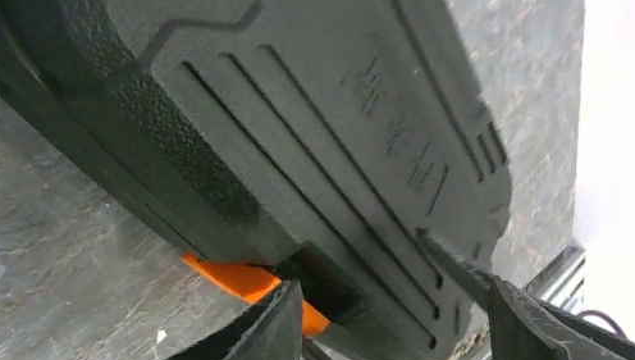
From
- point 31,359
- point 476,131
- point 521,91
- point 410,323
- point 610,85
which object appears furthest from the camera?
point 610,85

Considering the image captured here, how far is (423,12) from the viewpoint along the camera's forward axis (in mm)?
219

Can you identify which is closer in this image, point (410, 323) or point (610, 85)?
point (410, 323)

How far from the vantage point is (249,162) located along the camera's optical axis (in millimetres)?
162

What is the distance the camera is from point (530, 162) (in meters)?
0.508

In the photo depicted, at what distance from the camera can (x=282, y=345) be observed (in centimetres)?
11.8

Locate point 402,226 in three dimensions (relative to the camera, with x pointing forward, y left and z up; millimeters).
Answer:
(222, -35, -19)

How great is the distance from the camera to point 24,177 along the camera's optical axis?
0.182 m

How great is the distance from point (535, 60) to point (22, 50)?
44.9 centimetres

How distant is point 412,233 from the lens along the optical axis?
0.227 m

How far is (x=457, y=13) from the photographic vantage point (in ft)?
1.235

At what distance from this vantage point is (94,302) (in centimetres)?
20.0

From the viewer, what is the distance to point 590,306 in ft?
2.306

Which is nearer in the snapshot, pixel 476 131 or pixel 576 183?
pixel 476 131

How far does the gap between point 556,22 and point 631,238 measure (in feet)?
1.002

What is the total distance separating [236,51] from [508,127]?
356mm

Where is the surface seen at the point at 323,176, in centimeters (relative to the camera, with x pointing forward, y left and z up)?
(18.6, -0.3, 0.1)

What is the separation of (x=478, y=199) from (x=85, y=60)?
193 mm

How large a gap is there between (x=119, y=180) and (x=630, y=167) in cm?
63.7

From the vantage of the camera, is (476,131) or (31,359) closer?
(31,359)

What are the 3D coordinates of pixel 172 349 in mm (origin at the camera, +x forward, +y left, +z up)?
(224, 56, -67)

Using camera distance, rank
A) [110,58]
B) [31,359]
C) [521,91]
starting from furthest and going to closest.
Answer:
[521,91]
[31,359]
[110,58]

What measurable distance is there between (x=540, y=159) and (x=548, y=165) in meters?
0.022
